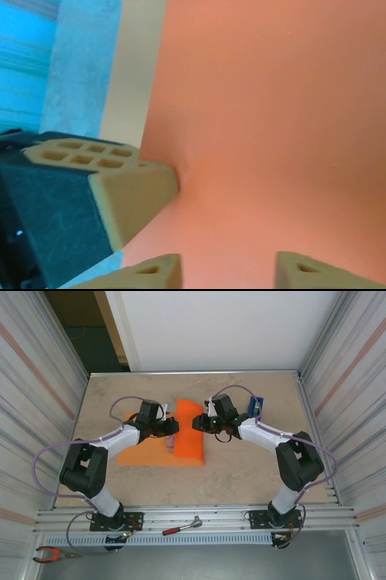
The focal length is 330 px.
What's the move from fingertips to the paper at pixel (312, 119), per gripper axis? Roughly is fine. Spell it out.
one inch to the right, then one inch up, then two inches forward
